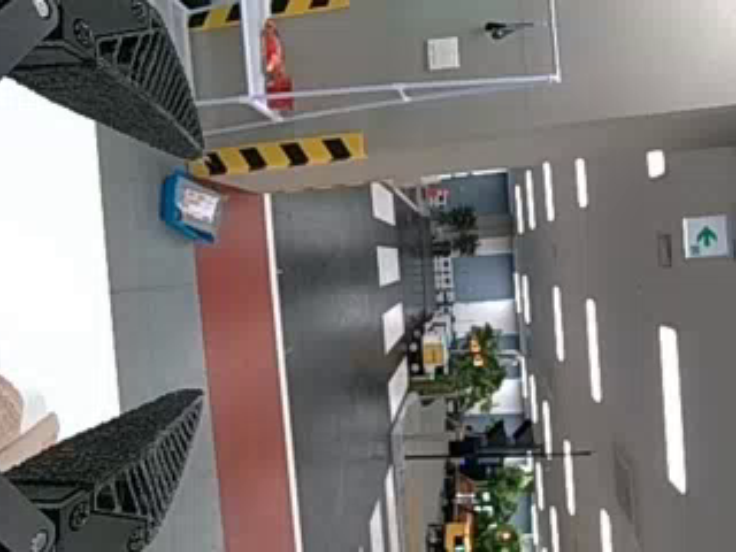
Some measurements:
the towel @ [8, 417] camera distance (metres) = 0.38
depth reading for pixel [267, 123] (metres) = 2.12
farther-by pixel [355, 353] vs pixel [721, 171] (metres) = 2.34
